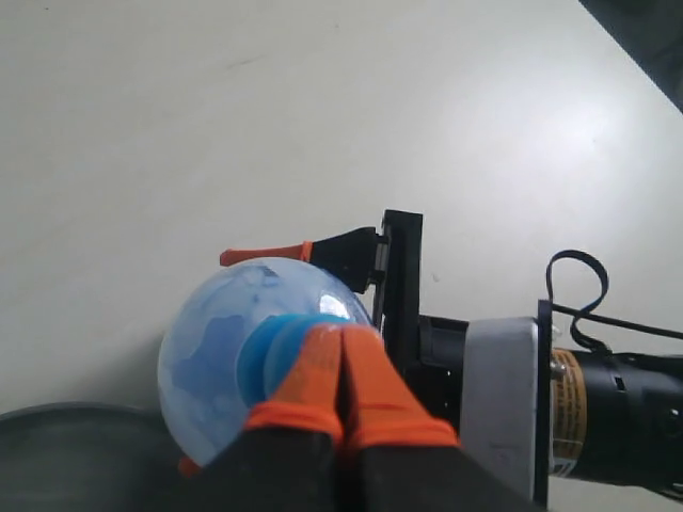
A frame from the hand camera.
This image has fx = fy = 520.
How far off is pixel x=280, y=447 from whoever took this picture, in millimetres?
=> roughly 72 millimetres
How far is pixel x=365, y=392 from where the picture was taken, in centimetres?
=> roughly 8.9 centimetres
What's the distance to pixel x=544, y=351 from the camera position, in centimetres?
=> roughly 18.9 centimetres
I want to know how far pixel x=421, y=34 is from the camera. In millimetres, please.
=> roughly 504 millimetres
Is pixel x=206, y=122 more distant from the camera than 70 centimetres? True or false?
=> false
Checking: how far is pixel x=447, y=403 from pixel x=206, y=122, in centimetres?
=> roughly 27.8 centimetres
